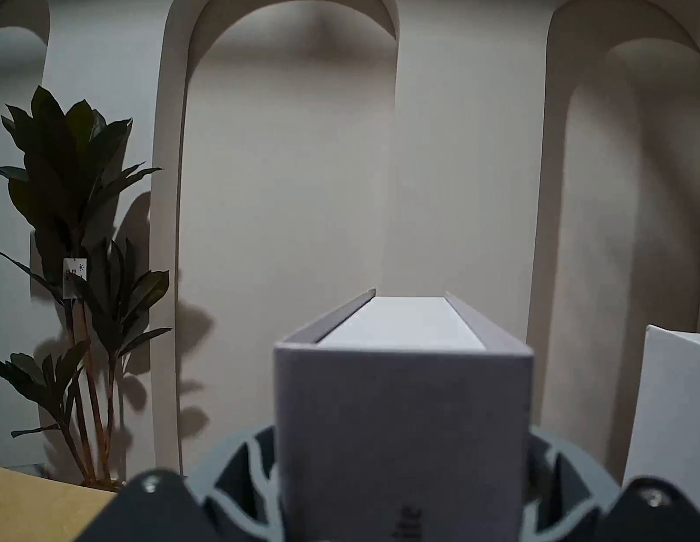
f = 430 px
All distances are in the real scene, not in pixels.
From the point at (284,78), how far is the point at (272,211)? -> 496 mm
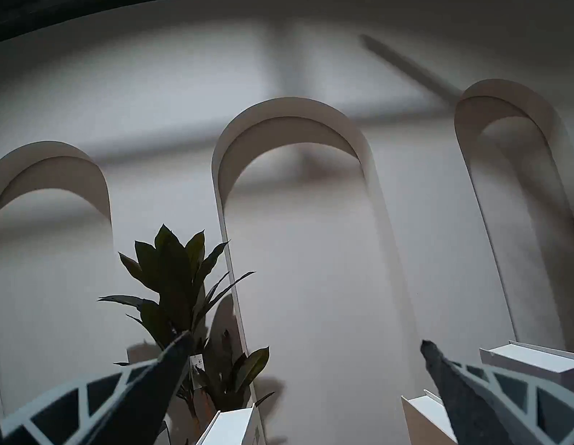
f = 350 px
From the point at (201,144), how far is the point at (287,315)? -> 934 mm
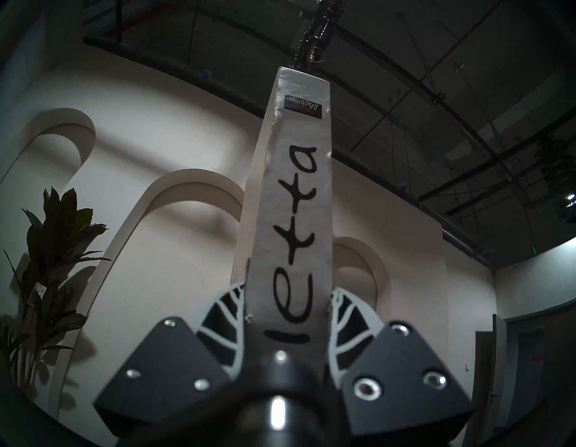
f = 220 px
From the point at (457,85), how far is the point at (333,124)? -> 2088 mm
